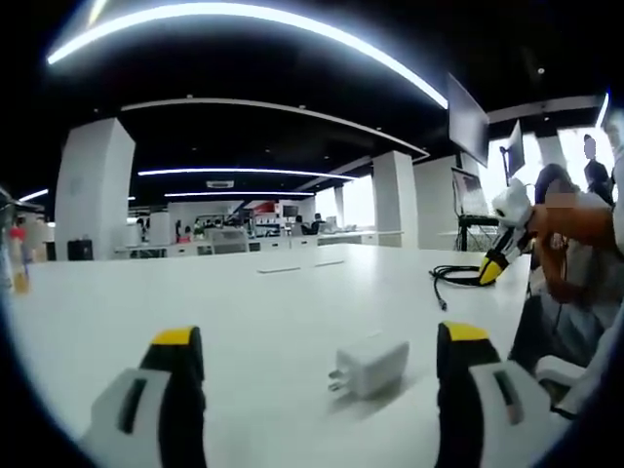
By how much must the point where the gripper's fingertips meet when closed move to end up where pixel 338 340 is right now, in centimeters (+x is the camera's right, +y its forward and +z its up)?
(2.6, 7.8, -6.7)

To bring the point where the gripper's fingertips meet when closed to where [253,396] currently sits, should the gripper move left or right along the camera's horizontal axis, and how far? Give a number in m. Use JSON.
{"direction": "left", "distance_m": 0.045}

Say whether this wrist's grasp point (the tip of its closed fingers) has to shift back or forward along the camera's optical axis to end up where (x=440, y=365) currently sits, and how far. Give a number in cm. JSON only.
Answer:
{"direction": "back", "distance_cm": 5.7}

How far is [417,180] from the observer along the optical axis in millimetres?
5173

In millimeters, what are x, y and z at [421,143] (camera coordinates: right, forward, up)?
(2429, 4004, 2074)

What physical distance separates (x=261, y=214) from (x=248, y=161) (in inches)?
74.36

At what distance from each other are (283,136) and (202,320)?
401.4 cm

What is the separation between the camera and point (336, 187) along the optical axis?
5.942m

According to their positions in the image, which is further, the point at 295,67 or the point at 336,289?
the point at 295,67

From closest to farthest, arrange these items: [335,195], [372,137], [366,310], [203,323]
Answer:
1. [203,323]
2. [366,310]
3. [372,137]
4. [335,195]

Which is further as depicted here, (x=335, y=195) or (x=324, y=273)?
(x=335, y=195)

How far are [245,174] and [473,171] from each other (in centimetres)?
583.6

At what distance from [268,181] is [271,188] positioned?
1.002 ft

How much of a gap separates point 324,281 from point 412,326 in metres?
0.273

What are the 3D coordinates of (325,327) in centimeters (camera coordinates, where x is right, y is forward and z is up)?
(1.0, 23.9, -11.7)

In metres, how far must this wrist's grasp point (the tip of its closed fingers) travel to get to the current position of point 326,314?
0.169

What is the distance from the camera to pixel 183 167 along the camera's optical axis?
4.093 meters

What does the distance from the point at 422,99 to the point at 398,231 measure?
278.5 cm

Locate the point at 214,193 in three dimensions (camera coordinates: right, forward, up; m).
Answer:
(-3.038, 5.459, 1.171)

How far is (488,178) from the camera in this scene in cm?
319.2

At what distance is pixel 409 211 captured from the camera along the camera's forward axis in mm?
4415

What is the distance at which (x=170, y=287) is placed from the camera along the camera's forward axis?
0.394m

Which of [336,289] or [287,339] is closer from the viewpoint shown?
[287,339]

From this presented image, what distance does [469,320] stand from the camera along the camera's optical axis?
0.188 m

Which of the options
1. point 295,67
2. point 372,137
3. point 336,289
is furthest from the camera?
point 372,137

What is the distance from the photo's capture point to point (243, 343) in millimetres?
195

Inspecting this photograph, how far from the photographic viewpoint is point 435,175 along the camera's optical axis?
4650 millimetres
